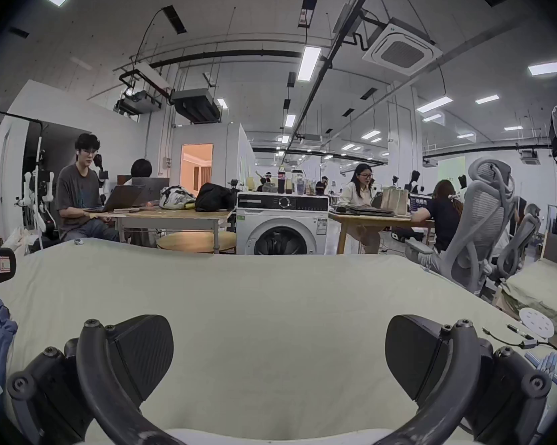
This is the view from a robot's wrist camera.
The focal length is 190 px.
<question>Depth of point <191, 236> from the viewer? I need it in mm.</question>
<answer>1602 mm</answer>
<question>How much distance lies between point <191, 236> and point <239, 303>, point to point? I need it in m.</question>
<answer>1.33 m</answer>
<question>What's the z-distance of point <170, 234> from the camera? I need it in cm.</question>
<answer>166 cm</answer>
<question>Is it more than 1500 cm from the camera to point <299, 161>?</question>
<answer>nope</answer>
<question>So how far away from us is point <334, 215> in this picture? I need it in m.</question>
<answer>1.18 m</answer>
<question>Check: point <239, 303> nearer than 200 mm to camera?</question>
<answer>nope</answer>
